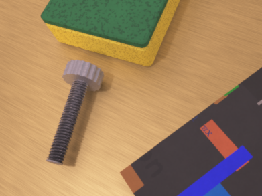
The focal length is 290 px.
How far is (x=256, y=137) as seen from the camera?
0.146m

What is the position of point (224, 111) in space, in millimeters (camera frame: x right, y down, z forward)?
(51, 7, 155)

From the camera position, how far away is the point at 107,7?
0.178 m

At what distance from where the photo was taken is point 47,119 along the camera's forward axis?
0.614 feet

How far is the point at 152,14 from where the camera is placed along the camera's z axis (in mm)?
169

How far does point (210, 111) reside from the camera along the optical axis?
156 millimetres

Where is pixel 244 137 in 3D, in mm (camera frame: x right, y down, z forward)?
(59, 20, 147)

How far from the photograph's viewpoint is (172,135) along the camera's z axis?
155mm

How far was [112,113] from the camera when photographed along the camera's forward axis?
0.180 meters

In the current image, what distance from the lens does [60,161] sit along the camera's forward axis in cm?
16.1

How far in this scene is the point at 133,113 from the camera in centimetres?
17.8
